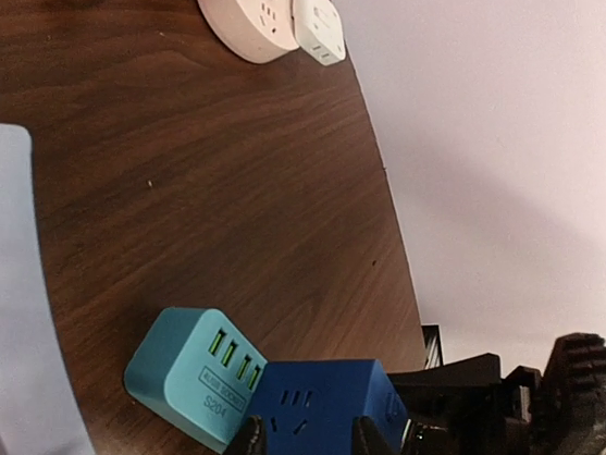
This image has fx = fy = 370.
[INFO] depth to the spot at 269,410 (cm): 15
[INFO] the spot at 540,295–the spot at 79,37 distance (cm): 64
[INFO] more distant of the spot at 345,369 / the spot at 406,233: spot at 406,233
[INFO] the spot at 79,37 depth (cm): 14
